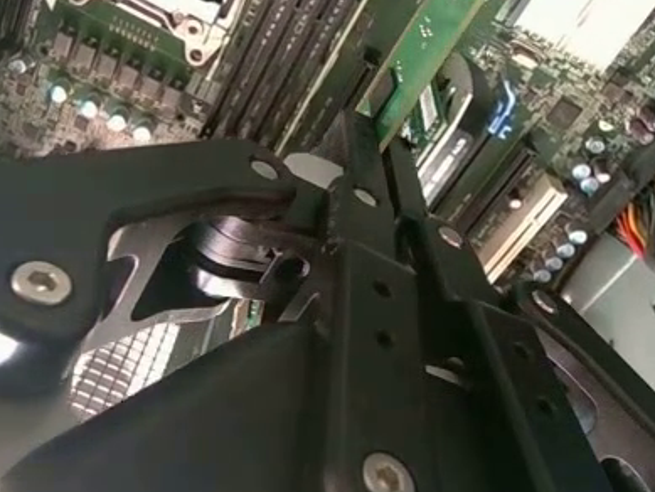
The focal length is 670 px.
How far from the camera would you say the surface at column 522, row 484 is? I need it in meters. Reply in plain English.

Roughly 0.078 m.

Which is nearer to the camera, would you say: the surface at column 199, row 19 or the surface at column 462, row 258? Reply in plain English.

The closer one is the surface at column 462, row 258.

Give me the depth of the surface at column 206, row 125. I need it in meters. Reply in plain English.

Its depth is about 0.301 m.

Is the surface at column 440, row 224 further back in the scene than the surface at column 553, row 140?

No

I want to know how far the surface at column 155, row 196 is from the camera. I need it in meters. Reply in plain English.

Its depth is about 0.097 m.

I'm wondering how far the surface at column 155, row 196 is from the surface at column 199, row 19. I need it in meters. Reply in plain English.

I'd say 0.197 m.

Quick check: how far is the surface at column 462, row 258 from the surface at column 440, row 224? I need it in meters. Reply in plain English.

It's about 0.011 m.

